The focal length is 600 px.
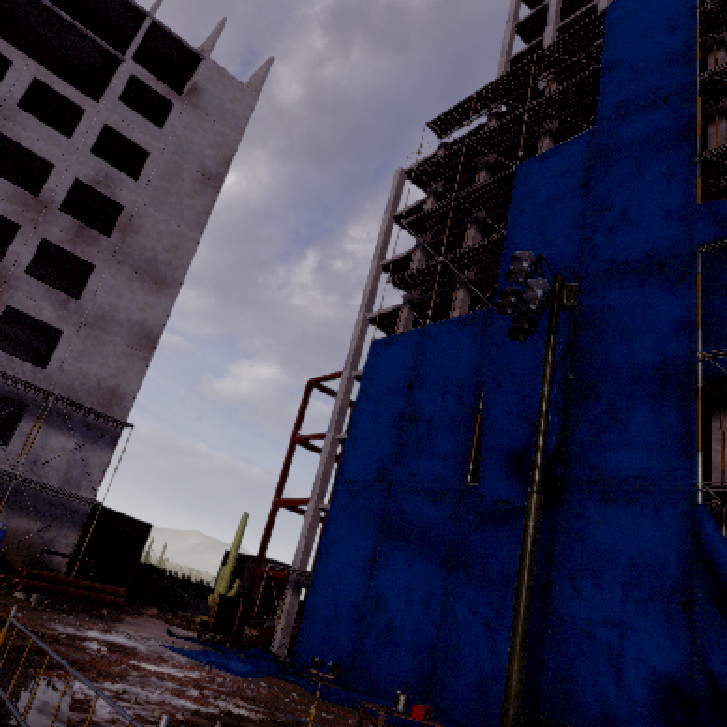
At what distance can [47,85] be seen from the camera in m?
30.5

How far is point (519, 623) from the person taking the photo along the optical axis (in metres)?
12.5

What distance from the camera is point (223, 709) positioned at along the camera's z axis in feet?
40.2

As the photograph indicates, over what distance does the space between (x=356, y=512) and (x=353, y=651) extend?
5663 mm

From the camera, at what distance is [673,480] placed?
17.9 meters

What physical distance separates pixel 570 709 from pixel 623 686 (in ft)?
5.43

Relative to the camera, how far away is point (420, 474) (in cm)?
2524

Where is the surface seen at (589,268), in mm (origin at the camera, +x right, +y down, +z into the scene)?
(8448, -3627, 23466)

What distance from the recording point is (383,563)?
24.6 m

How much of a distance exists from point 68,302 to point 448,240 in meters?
21.2

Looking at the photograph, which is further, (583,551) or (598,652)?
(583,551)

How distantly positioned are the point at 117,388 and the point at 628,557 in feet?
79.7

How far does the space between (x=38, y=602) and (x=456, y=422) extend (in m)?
17.2

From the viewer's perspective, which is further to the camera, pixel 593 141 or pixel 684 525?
pixel 593 141

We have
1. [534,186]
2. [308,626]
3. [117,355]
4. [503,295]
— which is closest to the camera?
[503,295]

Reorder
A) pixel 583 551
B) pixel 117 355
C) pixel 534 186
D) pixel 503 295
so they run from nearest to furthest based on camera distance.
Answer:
pixel 503 295 < pixel 583 551 < pixel 534 186 < pixel 117 355

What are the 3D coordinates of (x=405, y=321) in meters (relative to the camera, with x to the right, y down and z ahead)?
(2.23, -2.41, 33.95)

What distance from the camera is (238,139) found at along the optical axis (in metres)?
38.2

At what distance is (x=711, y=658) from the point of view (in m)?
15.4

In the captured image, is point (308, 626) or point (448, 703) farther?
point (308, 626)

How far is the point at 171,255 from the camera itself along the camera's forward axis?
3367cm

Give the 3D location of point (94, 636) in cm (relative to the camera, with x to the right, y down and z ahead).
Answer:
(-824, 829, 1785)

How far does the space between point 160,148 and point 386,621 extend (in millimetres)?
28194
